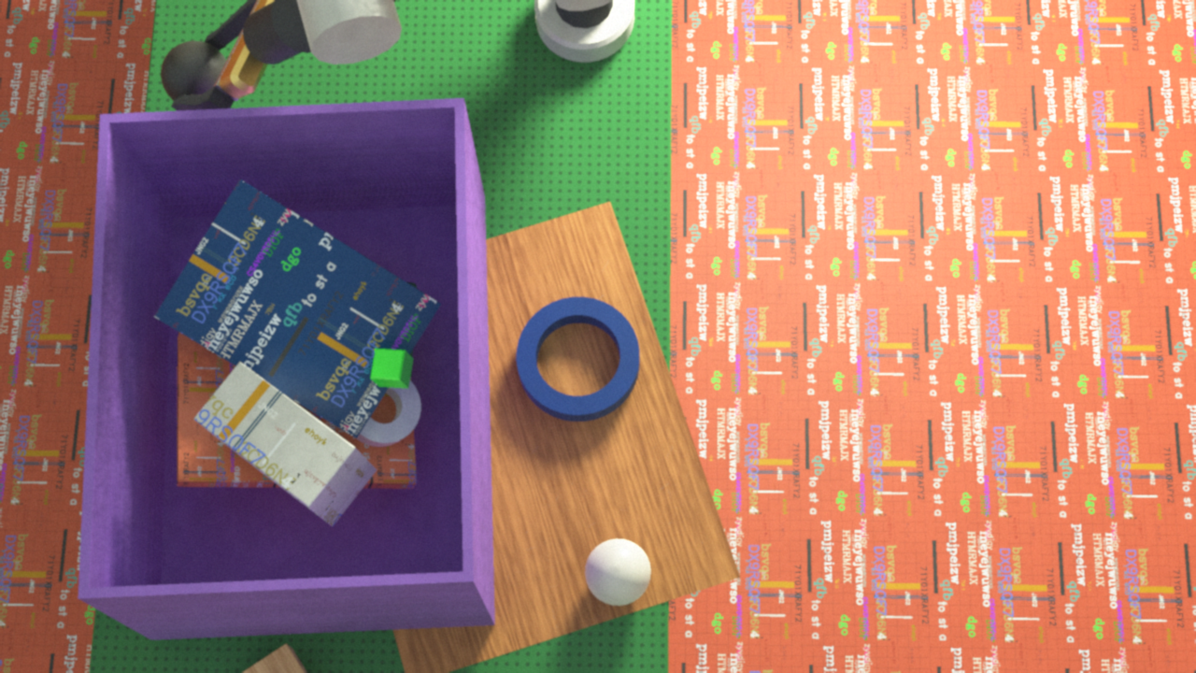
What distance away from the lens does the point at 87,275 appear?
2.432 meters

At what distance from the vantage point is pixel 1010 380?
2363 millimetres

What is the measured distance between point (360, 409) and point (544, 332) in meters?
0.204

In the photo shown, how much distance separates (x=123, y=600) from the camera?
4.615 feet

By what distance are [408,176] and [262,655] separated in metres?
0.441

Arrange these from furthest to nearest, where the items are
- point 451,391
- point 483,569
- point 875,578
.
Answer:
1. point 875,578
2. point 451,391
3. point 483,569

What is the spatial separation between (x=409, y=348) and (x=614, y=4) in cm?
42.1

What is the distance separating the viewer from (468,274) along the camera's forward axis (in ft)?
4.834

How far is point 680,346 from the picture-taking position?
7.828ft

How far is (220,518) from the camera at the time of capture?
162.8 cm

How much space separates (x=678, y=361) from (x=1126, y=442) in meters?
0.579

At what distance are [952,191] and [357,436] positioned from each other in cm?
116.5

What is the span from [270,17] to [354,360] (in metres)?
0.288

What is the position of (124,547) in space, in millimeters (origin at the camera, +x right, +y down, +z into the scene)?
(-386, 172, 1499)

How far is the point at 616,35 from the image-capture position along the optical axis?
1.730 meters

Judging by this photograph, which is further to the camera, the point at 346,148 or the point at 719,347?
the point at 719,347

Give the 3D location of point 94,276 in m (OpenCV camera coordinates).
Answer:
(-0.402, -0.048, 1.468)

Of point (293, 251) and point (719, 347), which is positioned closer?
point (293, 251)

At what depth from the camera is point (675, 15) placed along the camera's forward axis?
2529 millimetres

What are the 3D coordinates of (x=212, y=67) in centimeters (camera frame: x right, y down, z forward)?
(-34.2, -23.9, 163.0)

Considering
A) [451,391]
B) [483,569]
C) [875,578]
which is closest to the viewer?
[483,569]

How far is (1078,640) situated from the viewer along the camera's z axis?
2.262 meters

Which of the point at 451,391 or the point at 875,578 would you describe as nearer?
the point at 451,391
